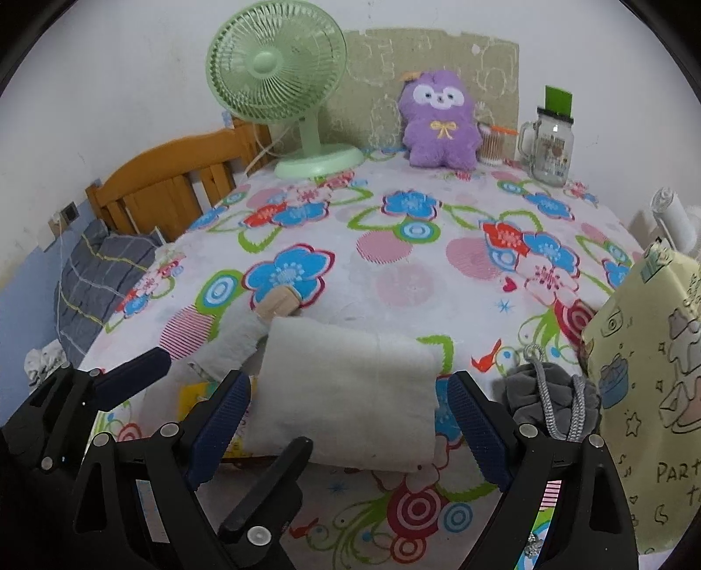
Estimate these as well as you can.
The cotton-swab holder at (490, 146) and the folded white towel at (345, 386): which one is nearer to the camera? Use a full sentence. When the cotton-swab holder at (490, 146) and the folded white towel at (345, 386) are compared by distance to the camera, the closer is the folded white towel.
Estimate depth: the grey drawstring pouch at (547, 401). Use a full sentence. Looking through the camera, the grey drawstring pouch at (547, 401) is about 9.3 centimeters away.
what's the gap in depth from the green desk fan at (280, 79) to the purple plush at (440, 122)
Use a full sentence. The front-to-back separation from the green desk fan at (280, 79) back to the purple plush at (440, 122) is 8.5 centimeters.
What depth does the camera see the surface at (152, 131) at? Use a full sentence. Relative to the camera, the surface at (152, 131) sits at a depth of 52.9 centimeters.
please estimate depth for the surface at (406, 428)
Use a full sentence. Looking through the camera, the surface at (406, 428) is about 11.2 centimeters away.
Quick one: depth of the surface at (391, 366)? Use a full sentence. The estimated depth of the surface at (391, 366) from the camera is 12.6 centimeters.
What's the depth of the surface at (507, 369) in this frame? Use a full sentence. The surface at (507, 369) has a depth from the camera of 14.8 centimeters.
